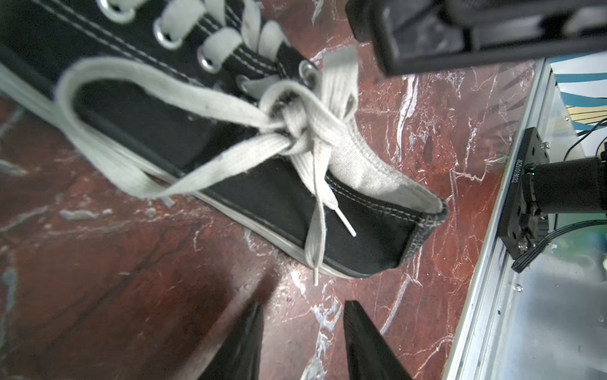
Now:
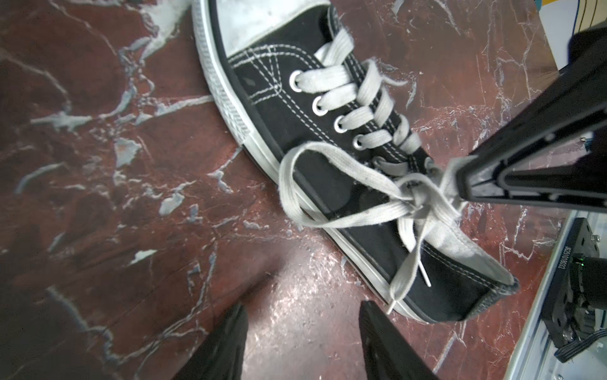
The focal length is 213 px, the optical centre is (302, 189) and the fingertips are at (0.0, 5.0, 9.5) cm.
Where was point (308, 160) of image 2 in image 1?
[116, 99]
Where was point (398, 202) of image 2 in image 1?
[270, 134]
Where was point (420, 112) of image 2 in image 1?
[333, 27]
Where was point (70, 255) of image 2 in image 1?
out of view
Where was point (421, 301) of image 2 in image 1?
[346, 257]
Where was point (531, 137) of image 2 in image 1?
out of view
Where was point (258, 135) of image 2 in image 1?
[5, 68]
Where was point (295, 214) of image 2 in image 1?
[133, 184]
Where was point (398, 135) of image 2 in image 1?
[247, 31]
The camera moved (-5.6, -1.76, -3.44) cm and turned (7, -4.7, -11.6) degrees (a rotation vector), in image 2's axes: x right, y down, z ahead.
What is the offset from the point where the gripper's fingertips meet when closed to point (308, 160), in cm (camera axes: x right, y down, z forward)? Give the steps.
Same point in image 1: (116, 99)
Lens distortion: small
With the camera's turn undone = (116, 99) rotated by (-7, 4.7, 11.6) degrees = (169, 103)
Disparity in x = 169 - 308 = -139 px
Pixels from centre = 169 - 302 = -133 px
Depth = (focal length * move right - pixels from centre * move ahead) / disparity = (213 * (-5.6) - (-133) * (-3.44)) / (-139) = (-1192.8 - 457.52) / (-139) = -1650.32 / (-139) = 11.9 cm
Right of the camera = (x - centre x) * depth / focal length = (308 - 302) * 11.9 / 213 = 0.3 cm
Down from the camera = (y - centre y) * depth / focal length = (160 - 189) * 11.9 / 213 = -1.6 cm
Offset = (right, down, depth) - fingertips = (0.3, -1.6, 11.9) - (0.0, 5.0, 9.5) = (0.3, -6.6, 2.4) cm
Between the fingers? no
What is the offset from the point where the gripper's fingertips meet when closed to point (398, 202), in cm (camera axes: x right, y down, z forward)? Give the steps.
Same point in image 1: (270, 134)
Lens distortion: small
With the camera's turn undone = (270, 134) rotated by (-7, 4.7, 11.6) degrees = (297, 158)
Disparity in x = 297 - 398 = -101 px
Pixels from centre = 297 - 302 = -5 px
Depth = (focal length * move right - pixels from centre * move ahead) / disparity = (213 * (-5.6) - (-5) * (-3.44)) / (-101) = (-1192.8 - 17.2) / (-101) = -1210 / (-101) = 12.0 cm
Right of the camera = (x - centre x) * depth / focal length = (398 - 302) * 12.0 / 213 = 5.4 cm
Down from the camera = (y - centre y) * depth / focal length = (202 - 189) * 12.0 / 213 = 0.7 cm
Offset = (right, down, depth) - fingertips = (5.4, 0.7, 12.0) - (0.0, 5.0, 9.5) = (5.4, -4.3, 2.5) cm
Between the fingers? no
